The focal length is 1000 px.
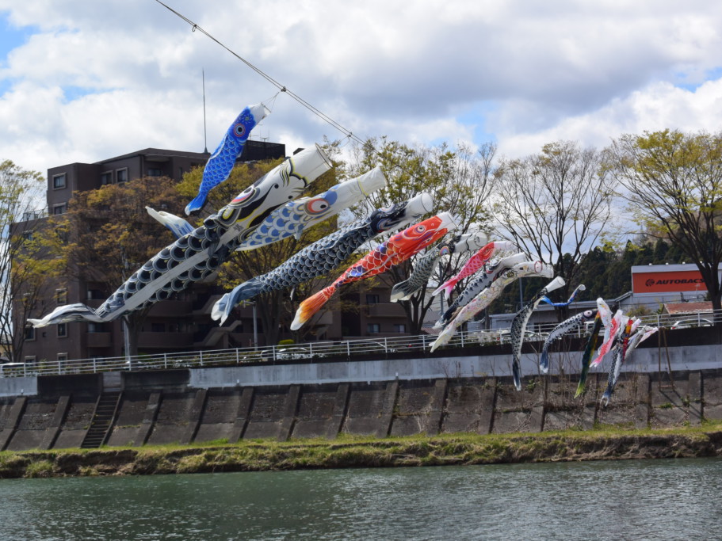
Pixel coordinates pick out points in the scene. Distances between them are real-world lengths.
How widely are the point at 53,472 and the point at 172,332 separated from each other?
962 inches

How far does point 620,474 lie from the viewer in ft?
92.2

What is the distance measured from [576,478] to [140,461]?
17.0 meters

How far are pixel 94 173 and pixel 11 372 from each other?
20538 mm

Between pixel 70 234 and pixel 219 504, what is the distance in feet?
90.4

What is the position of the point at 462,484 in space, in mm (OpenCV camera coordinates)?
(2908, 6134, 28579)

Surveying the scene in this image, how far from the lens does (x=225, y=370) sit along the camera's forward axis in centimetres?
4153

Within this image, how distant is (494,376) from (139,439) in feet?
47.3

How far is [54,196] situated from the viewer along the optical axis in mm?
64916

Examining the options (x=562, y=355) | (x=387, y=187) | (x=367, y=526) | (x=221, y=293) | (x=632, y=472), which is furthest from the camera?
(x=221, y=293)

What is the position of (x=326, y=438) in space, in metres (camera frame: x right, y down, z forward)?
(-1.30, 6.27, 37.23)

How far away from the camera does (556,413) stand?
3515 centimetres

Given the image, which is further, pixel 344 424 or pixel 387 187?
pixel 387 187

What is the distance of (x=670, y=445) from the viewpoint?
1218 inches

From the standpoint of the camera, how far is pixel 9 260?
5260 centimetres

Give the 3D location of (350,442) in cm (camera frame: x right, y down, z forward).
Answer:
(-37, 613, 3553)

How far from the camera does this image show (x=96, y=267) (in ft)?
167

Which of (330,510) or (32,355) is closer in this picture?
(330,510)

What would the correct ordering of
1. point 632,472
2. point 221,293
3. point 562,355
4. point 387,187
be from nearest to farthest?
1. point 632,472
2. point 562,355
3. point 387,187
4. point 221,293

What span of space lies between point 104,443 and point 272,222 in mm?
14770

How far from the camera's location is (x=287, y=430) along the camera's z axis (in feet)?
125

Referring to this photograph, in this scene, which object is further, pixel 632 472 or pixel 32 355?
pixel 32 355

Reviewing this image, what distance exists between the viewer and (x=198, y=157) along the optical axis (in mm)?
65243
